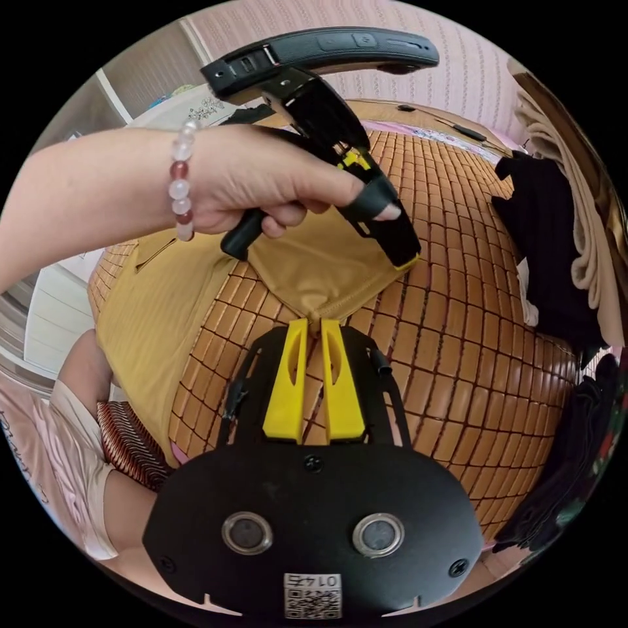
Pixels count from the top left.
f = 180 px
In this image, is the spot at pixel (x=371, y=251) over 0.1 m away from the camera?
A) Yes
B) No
A)
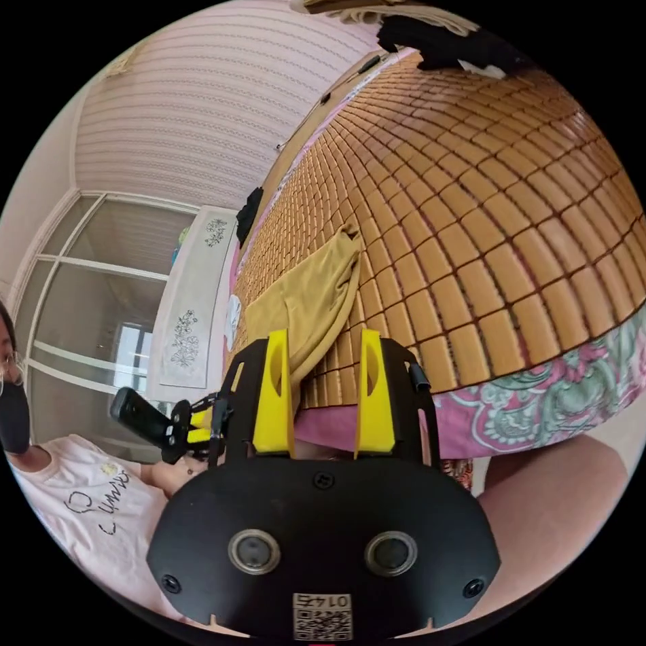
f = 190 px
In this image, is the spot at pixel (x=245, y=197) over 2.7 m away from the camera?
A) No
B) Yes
A)
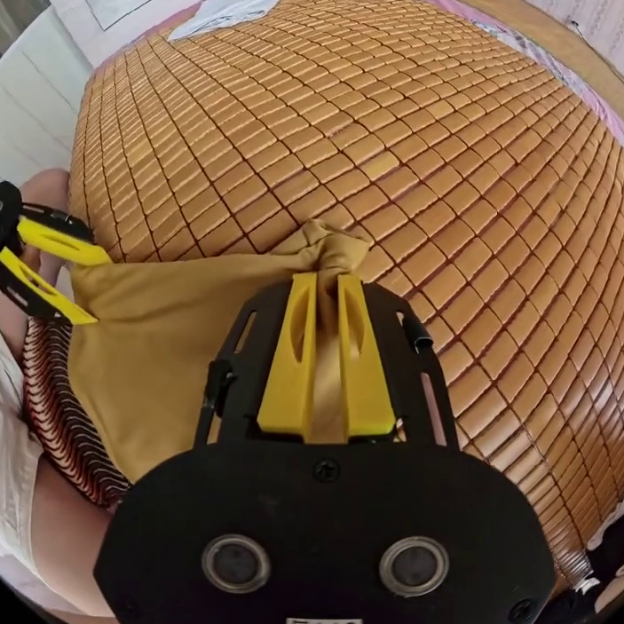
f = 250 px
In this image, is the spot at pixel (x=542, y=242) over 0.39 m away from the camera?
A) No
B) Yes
A)
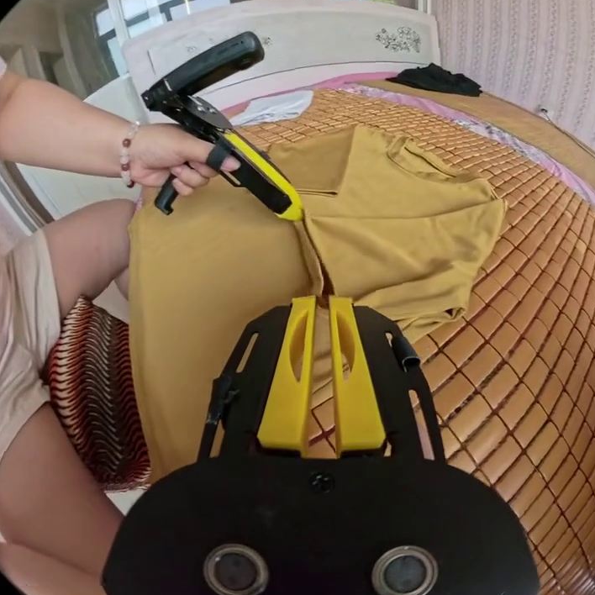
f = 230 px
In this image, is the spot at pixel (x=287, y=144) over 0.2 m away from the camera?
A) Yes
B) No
A)
